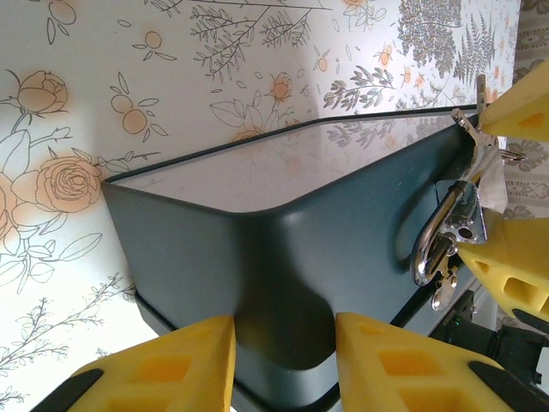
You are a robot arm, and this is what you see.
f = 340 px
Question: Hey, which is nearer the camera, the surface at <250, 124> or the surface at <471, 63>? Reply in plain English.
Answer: Between the surface at <250, 124> and the surface at <471, 63>, the one that comes first in depth is the surface at <250, 124>.

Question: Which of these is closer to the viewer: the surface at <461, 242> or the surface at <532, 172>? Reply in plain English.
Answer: Checking the surface at <461, 242> against the surface at <532, 172>, the one with less depth is the surface at <461, 242>.

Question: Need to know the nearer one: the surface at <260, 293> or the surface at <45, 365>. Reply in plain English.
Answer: Between the surface at <260, 293> and the surface at <45, 365>, the one that comes first in depth is the surface at <260, 293>.

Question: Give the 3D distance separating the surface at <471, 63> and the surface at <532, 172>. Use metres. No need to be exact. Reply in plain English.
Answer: The 3D distance between the surface at <471, 63> and the surface at <532, 172> comes to 0.33 metres.

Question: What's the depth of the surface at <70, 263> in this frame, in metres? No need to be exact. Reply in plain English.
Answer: The range from the camera to the surface at <70, 263> is 0.16 metres.

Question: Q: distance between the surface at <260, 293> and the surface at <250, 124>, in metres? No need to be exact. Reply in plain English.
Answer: The real-world distance between the surface at <260, 293> and the surface at <250, 124> is approximately 0.16 metres.

